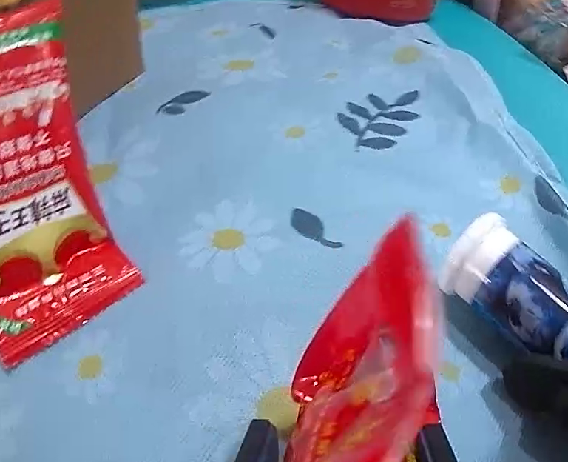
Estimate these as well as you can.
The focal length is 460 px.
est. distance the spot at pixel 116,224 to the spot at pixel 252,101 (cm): 10
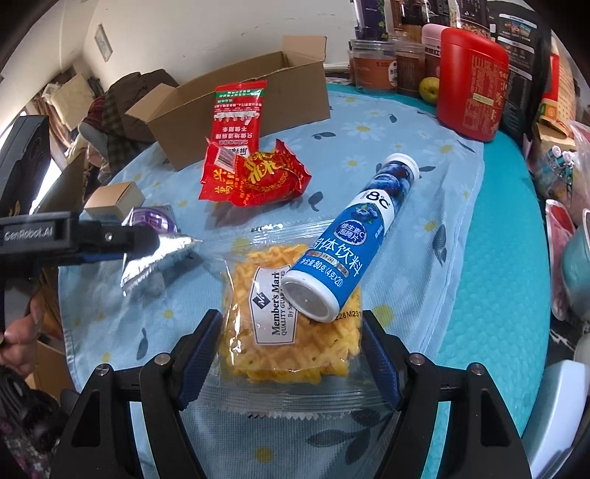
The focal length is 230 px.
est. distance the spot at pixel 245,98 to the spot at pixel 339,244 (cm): 20
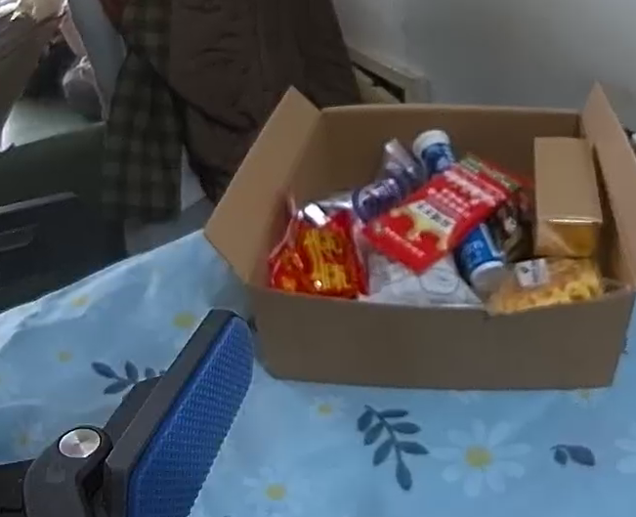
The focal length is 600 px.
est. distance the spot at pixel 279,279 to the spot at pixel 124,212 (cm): 57
